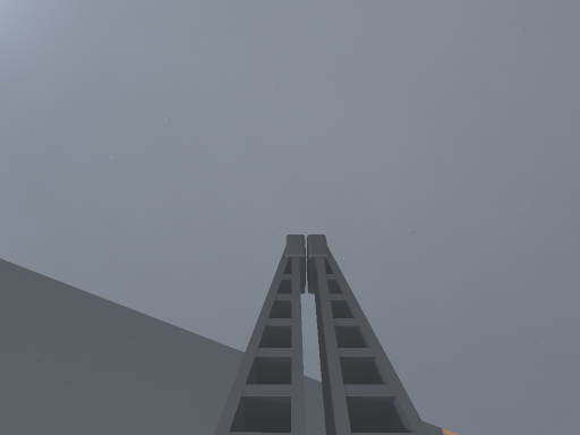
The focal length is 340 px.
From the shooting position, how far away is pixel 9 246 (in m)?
0.309

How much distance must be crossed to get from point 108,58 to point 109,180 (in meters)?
0.090

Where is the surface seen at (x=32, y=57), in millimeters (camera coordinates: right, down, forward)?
(-173, -107, 230)

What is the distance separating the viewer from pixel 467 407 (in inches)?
13.82

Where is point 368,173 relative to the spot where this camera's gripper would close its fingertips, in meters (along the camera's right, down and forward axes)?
(0.050, -0.045, 0.114)

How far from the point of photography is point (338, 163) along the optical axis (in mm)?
244

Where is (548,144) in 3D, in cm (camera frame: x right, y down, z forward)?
(16.9, -4.8, 22.4)

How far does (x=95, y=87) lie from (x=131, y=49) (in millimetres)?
39

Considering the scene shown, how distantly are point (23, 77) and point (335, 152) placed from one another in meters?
0.222

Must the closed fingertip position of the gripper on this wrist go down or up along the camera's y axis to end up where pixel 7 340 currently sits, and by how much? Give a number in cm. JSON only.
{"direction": "down", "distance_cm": 13.3}

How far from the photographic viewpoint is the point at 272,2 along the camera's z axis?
20.2 centimetres

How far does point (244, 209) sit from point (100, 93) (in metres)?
0.128

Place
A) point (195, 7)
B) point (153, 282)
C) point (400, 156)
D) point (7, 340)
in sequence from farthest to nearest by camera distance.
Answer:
point (7, 340) > point (153, 282) > point (400, 156) > point (195, 7)

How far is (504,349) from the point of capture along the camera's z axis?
310mm

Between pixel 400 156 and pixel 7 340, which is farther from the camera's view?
pixel 7 340

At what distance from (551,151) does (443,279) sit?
0.119m

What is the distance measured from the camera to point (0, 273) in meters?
0.473

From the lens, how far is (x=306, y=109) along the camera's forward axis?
9.01 inches

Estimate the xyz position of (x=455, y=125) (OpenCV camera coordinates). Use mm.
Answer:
(108, -60, 224)

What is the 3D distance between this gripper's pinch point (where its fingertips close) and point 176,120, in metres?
0.161

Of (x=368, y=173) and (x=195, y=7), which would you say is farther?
(x=368, y=173)

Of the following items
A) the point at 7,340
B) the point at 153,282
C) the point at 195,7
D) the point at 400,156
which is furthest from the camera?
the point at 7,340

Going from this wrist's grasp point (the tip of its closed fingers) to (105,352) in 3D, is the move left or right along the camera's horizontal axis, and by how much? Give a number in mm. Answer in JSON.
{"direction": "left", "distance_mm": 245}

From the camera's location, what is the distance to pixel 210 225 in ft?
0.915

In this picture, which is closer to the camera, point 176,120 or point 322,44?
point 322,44

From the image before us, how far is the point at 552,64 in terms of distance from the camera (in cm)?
20.3

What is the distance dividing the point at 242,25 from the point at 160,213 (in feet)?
0.503
